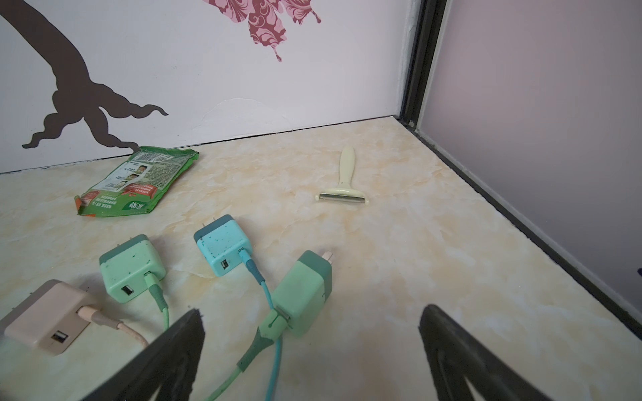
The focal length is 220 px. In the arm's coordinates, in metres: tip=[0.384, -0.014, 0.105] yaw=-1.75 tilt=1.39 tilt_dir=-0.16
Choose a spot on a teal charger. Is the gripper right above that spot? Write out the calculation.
Teal charger: pixel (221, 240)
Spot straight below the gripper: (319, 389)
Offset right in the picture ≈ -0.088 m
Offset up in the picture ≈ 0.101 m
Picture right, in the arm's axes = (cos(yaw), sin(yaw)) = (cos(-1.75), sin(-1.75)) = (-0.178, -0.984)
Picture up, in the arm's axes = (-sin(yaw), cos(yaw)) = (0.984, -0.178)
Move = offset right × picture right + offset up × picture up = -0.088 × (-0.178, -0.984) + 0.101 × (0.984, -0.178) = (0.115, 0.069) m
Goal = tip + move = (0.384, -0.014) + (0.115, 0.069) = (0.499, 0.055) m
Distance to move = √(0.115² + 0.069²) = 0.134 m
Lined up (within 0.02 m)? 0.134 ≥ 0.02, so no
